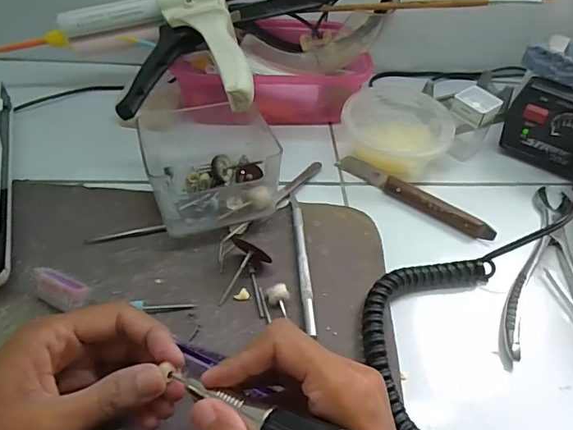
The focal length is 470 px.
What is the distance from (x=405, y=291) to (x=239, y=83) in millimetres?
199

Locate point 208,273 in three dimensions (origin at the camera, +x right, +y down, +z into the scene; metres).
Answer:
(-0.059, 0.044, 0.360)

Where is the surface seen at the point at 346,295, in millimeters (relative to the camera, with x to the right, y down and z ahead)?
(44, 59, 348)

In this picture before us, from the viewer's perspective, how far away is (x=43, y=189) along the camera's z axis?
394mm

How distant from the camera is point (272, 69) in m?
0.440

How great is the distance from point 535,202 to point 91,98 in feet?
1.448

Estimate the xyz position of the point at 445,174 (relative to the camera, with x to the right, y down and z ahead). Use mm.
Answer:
(153, -39, 446)

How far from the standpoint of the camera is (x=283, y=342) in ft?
0.718

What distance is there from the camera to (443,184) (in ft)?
1.430

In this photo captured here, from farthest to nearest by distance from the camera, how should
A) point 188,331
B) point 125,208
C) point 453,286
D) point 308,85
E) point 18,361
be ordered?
point 308,85, point 125,208, point 453,286, point 188,331, point 18,361

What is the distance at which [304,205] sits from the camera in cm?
40.7

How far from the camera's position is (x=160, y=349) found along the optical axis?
249mm

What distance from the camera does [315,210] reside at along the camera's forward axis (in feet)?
1.333

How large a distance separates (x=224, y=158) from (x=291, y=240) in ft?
0.297

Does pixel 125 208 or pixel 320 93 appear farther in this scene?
pixel 320 93

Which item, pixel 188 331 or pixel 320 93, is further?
pixel 320 93

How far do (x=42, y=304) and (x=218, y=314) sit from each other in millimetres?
117

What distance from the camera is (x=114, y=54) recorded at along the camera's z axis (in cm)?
45.0

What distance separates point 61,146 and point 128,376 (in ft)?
0.923

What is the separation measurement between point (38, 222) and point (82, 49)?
18.0cm

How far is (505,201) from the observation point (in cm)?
42.5

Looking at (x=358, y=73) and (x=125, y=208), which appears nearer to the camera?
(x=125, y=208)

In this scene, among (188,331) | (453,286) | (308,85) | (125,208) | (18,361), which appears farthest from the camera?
(308,85)
